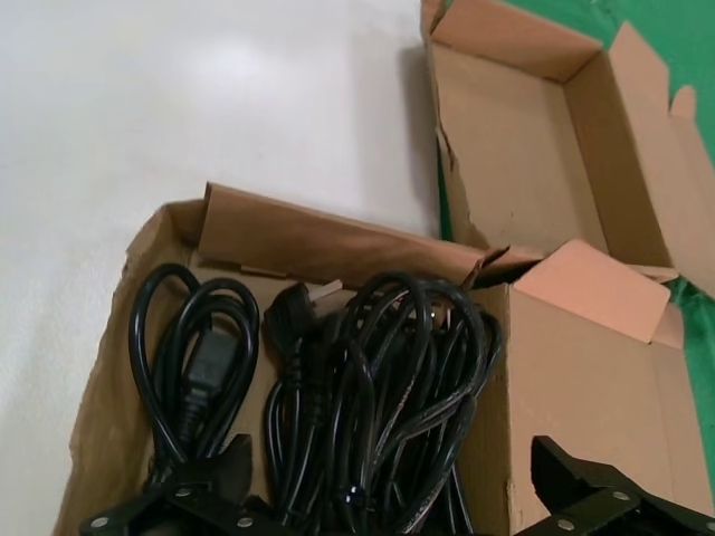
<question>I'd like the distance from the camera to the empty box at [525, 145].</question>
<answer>16.2 in</answer>
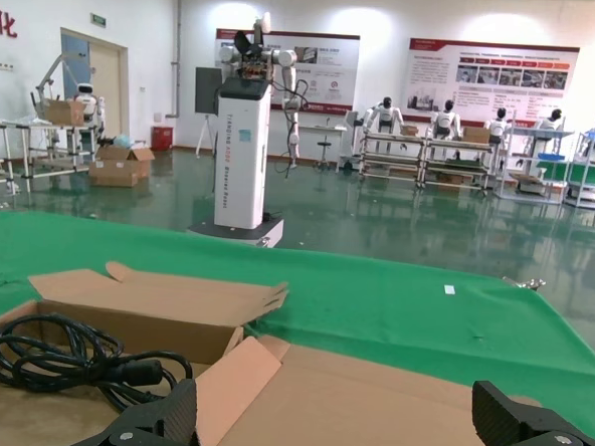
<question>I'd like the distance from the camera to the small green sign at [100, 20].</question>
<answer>224.7 in</answer>
